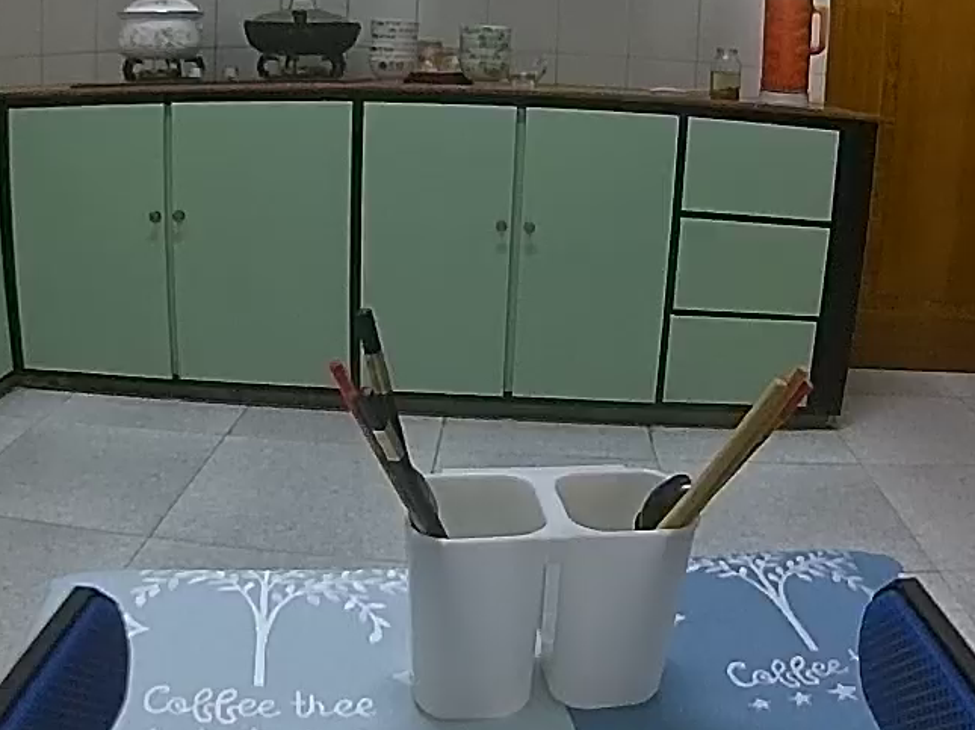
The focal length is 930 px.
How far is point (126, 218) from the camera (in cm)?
212.3
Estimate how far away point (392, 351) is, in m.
2.193
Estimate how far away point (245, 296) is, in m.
2.169
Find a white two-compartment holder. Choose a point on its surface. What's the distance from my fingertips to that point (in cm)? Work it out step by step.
Where the fingertips would meet: pixel (491, 567), depth ≈ 13.1 cm
White two-compartment holder: pixel (531, 535), depth ≈ 44.1 cm
Ahead = object depth - fingertip depth = 44.1 - 13.1 = 31.0 cm
Right of the fingertips ≈ 1.9 cm
Down from the fingertips ≈ 6.7 cm
Straight-line distance = sqrt(ahead^2 + right^2 + down^2) = sqrt(31.0^2 + 1.9^2 + 6.7^2) = 31.8 cm
